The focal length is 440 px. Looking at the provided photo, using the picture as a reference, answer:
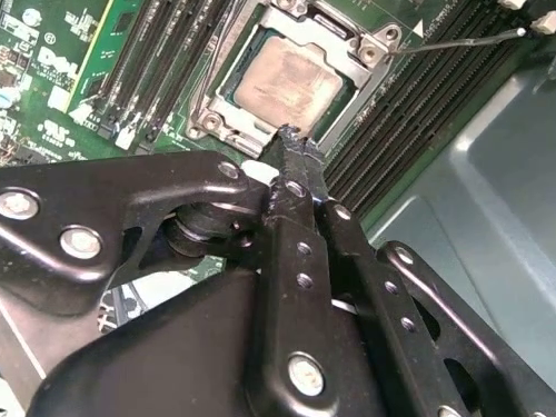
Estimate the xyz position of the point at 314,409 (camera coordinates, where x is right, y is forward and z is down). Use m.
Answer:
(0.005, 0.060, 0.027)

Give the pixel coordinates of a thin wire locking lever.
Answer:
[470, 41]

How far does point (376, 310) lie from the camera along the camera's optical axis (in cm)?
8.7

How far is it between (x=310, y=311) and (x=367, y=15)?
16.8cm

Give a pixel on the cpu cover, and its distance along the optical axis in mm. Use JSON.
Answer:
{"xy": [298, 11], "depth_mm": 196}

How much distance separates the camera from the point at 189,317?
7.1cm

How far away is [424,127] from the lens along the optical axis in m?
0.232

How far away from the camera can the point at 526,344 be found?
15.4cm

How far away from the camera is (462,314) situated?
10.8cm

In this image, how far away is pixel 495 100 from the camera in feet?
0.735

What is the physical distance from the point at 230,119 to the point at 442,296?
0.144 meters

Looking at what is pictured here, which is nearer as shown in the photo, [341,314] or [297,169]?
[341,314]

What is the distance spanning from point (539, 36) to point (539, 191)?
0.251 ft

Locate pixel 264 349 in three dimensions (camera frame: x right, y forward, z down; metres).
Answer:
(-0.002, 0.065, 0.020)

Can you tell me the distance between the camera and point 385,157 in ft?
0.786

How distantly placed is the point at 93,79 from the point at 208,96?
5.5 cm

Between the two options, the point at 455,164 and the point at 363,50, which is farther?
the point at 455,164

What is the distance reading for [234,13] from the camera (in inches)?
7.80

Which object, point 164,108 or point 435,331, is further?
point 164,108
